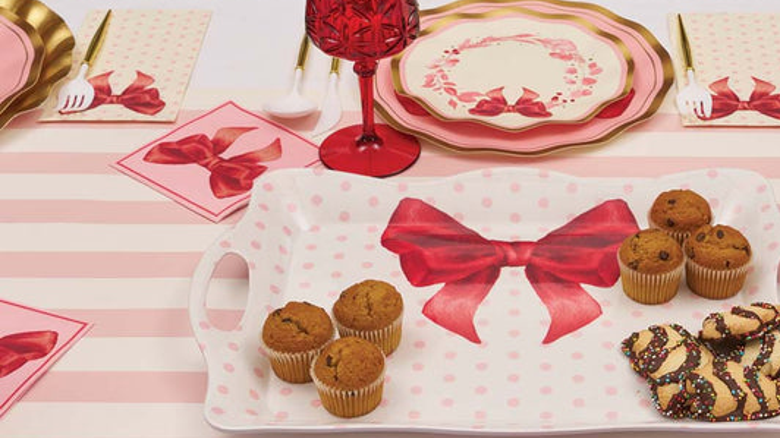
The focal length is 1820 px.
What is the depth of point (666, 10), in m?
1.55
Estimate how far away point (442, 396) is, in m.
1.18
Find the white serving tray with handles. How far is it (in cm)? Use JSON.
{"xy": [508, 321], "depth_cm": 123.4}
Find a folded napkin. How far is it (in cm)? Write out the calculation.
Location: (138, 65)
Edge pixels: (41, 120), (208, 12)
Size in the image = sqrt((208 - 41)^2 + (120 - 12)^2) = 199 px
Physical size: about 16.0 cm
Distance from the camera = focal length * physical size / size in the image = 1820 * 16.0 / 199 = 146.3 cm
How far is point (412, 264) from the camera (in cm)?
127.6
